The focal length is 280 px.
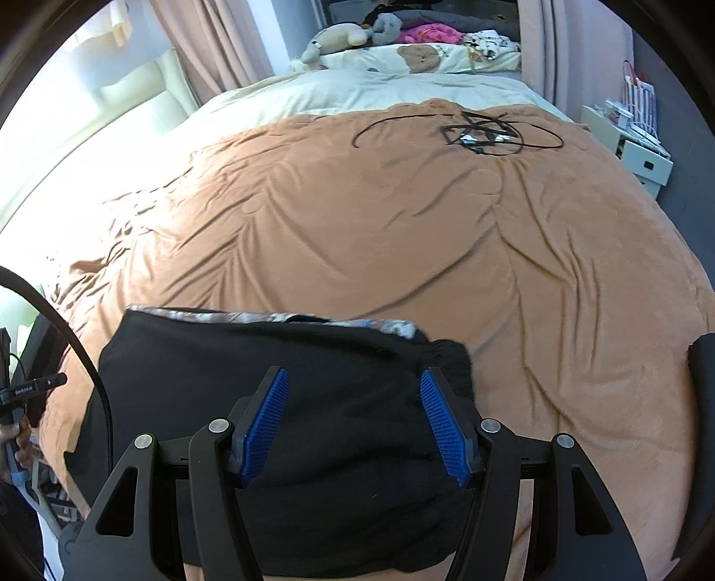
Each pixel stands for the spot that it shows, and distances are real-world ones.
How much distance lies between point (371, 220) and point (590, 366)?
0.989ft

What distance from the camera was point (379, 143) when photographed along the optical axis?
46.8cm

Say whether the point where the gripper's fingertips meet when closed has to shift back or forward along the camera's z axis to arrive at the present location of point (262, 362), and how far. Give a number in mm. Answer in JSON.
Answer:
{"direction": "forward", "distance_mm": 98}

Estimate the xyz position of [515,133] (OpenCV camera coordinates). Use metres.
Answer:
(0.321, -0.340, 0.426)

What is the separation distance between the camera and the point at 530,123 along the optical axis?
460 mm

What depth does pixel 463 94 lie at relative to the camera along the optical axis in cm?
69.4

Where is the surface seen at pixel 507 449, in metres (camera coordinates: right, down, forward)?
(0.041, 0.039, 0.061)

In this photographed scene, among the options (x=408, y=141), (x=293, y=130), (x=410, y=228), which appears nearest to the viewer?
(x=410, y=228)

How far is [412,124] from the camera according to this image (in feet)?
1.642

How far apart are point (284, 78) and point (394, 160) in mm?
989

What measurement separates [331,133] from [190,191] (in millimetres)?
362

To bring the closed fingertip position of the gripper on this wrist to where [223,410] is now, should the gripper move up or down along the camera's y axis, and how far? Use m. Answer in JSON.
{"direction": "down", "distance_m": 0.054}

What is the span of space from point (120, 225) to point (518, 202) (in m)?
0.888

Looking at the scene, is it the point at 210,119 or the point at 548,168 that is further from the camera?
the point at 210,119

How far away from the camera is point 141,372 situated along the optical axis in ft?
0.796

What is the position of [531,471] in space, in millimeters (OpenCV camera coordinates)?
(50, 48, 58)

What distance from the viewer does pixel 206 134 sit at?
0.795 m

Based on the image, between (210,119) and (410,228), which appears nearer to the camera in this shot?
(410,228)

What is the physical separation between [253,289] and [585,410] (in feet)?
1.223

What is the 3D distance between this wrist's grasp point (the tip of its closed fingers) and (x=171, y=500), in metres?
0.095

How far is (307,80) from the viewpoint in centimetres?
80.4

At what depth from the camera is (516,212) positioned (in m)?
0.306

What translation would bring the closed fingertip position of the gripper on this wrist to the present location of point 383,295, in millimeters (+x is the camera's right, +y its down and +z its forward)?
(28, -44, 160)

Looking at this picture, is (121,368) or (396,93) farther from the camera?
(396,93)

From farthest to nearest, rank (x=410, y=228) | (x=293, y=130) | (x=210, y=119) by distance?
(x=210, y=119), (x=293, y=130), (x=410, y=228)

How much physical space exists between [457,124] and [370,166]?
0.244m

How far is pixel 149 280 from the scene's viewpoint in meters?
0.401
